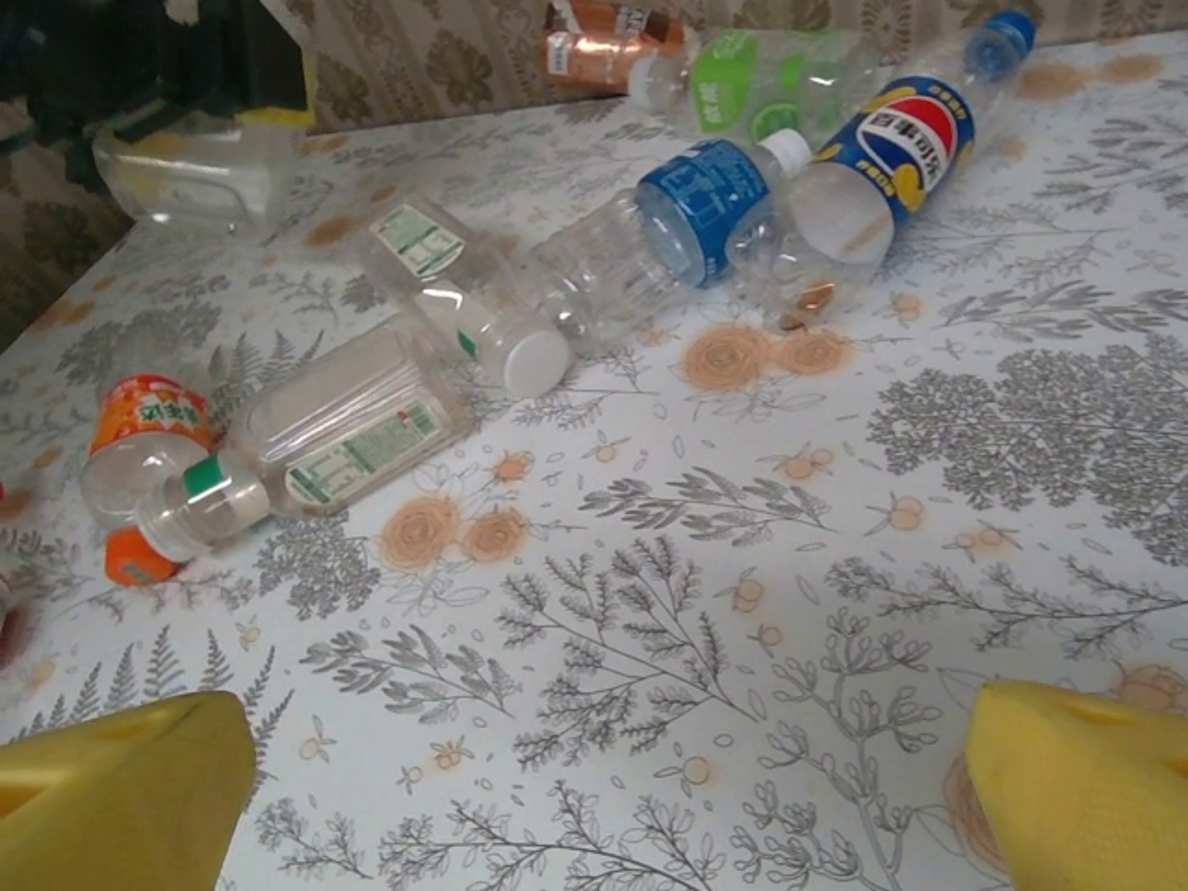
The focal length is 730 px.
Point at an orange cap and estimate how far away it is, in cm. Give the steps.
Location: (134, 565)
Edge pixels: (108, 540), (156, 581)
Apparent size = √((156 - 108)² + (581 - 540)²) = 63 px
Real size ≈ 3.0 cm
Depth = focal length × real size / apparent size = 730 × 3.0 / 63 = 34.8 cm
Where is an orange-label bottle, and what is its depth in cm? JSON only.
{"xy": [145, 403], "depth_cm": 39.6}
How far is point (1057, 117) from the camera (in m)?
0.40
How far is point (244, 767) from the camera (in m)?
0.09
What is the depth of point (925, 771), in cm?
22.5
